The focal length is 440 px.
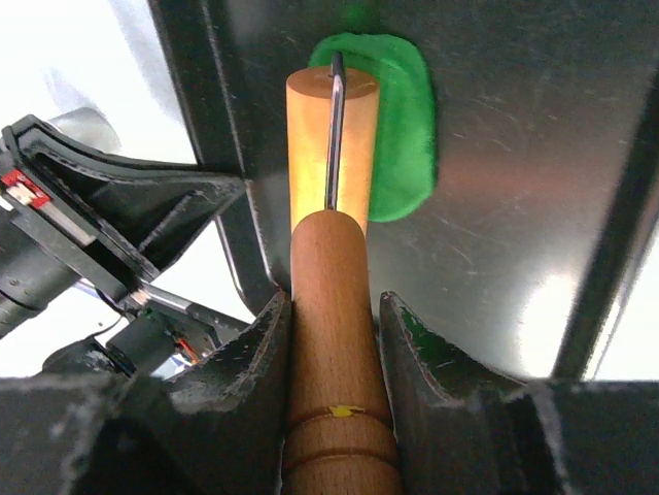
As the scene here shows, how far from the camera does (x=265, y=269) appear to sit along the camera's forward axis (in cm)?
34.6

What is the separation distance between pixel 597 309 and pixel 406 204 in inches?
4.12

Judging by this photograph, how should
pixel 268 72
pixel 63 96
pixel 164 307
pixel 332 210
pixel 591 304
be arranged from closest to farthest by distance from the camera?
1. pixel 332 210
2. pixel 591 304
3. pixel 268 72
4. pixel 63 96
5. pixel 164 307

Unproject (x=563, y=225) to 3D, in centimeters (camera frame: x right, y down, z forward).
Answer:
(10.4, -1.0, 19.3)

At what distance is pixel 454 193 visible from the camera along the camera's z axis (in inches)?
8.48

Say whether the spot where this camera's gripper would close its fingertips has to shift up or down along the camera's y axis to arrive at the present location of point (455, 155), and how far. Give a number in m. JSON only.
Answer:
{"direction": "up", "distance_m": 0.061}

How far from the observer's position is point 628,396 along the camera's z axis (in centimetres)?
3.3

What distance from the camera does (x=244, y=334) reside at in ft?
0.349

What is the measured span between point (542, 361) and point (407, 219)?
0.112m

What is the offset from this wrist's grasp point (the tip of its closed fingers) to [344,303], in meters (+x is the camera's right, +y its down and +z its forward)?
(0.001, -0.002, -0.019)

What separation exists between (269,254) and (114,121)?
0.162m

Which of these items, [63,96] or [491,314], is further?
[63,96]

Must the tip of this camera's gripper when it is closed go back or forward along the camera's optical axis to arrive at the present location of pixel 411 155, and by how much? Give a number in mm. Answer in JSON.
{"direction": "forward", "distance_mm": 58}

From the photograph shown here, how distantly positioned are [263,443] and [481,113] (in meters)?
0.157

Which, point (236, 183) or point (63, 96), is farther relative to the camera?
point (63, 96)

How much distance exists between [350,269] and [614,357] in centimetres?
16.3

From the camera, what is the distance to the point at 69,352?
0.478 meters

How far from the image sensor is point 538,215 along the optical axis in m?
0.197

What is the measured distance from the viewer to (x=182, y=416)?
48mm

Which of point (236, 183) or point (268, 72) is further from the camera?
point (236, 183)

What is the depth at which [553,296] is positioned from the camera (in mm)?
217

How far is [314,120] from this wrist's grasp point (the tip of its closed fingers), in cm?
7.9

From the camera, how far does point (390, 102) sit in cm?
19.9

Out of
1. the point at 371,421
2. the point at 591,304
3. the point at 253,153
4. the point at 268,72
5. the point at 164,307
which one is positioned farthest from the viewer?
the point at 164,307

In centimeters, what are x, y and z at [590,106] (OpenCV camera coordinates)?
(9.7, -5.2, 16.0)

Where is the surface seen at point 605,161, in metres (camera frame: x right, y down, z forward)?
(0.108, -0.033, 0.168)

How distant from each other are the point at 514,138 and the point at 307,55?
106 mm
